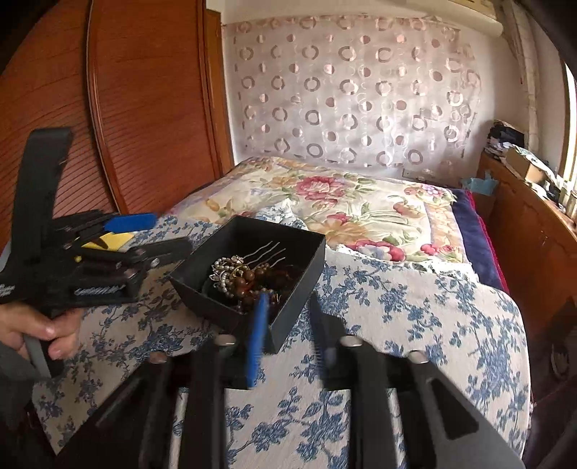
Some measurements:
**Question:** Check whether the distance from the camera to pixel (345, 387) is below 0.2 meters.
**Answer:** Yes

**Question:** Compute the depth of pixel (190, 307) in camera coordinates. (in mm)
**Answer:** 229 millimeters

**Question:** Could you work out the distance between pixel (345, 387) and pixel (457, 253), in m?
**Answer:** 0.865 meters

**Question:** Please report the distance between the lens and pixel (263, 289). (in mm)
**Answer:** 231 millimeters

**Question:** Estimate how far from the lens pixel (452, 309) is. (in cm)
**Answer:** 20.6 centimeters

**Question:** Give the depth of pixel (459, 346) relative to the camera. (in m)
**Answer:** 0.168 meters

